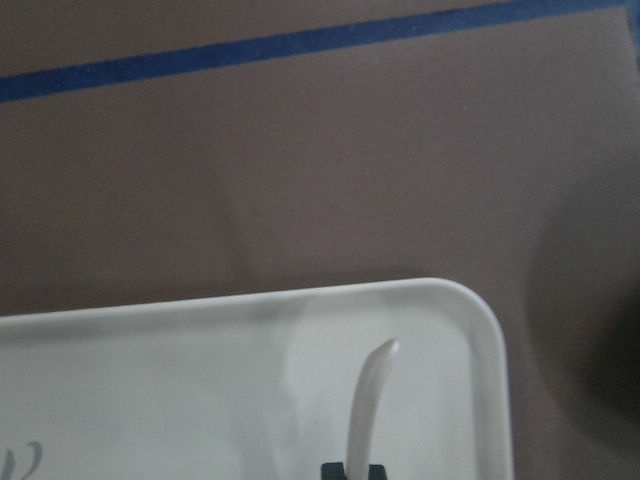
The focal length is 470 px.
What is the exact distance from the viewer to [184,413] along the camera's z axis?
0.186 meters

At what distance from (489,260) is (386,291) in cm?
5.0

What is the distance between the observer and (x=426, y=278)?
203 mm

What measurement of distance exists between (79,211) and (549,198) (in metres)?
0.204

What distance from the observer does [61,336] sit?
0.181m

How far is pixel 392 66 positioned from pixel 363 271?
0.302 ft

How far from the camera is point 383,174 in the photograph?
204 millimetres

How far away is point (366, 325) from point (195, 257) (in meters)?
0.077

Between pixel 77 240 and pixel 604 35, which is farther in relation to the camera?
pixel 604 35

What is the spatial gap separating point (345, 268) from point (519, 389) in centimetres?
9.5

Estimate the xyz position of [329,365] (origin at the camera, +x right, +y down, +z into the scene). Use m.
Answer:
(0.004, 0.052, 0.195)

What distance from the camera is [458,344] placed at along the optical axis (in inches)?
8.02

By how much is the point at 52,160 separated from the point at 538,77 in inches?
8.48

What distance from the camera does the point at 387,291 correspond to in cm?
19.9

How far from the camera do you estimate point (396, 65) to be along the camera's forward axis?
0.679 feet

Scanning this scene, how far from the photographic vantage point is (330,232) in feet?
0.654

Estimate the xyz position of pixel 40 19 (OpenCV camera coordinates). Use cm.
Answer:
(-11.3, -9.0, 18.7)

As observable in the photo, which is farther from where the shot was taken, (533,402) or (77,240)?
(533,402)

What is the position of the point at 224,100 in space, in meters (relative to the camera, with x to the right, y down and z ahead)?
(-0.040, -0.060, 0.196)

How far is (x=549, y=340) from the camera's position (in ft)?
0.691
